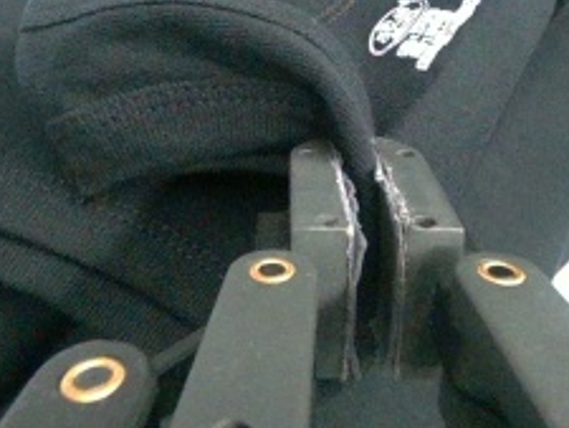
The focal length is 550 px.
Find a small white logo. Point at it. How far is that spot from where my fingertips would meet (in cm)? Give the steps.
Where the fingertips would meet: pixel (350, 186), depth ≈ 11.4 cm
Small white logo: pixel (426, 31), depth ≈ 16.2 cm
Ahead = object depth - fingertip depth = 16.2 - 11.4 = 4.8 cm
Right of the fingertips ≈ 2.6 cm
Down from the fingertips ≈ -4.2 cm
Total distance = √(ahead² + right² + down²) = √(4.8² + 2.6² + (-4.2)²) = 6.9 cm
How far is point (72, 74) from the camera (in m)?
0.102
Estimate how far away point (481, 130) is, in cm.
16.3
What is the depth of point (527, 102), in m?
0.231
